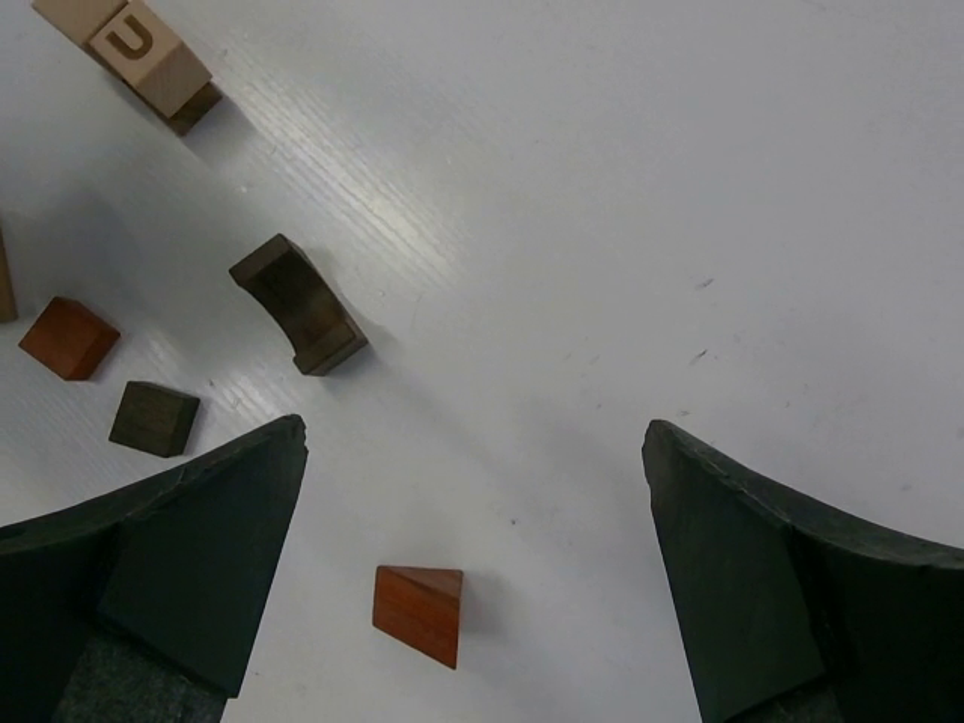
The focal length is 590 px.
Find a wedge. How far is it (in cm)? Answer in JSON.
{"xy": [417, 610], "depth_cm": 26.0}
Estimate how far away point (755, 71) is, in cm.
30.0
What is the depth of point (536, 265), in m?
0.294
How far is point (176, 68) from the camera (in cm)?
26.2
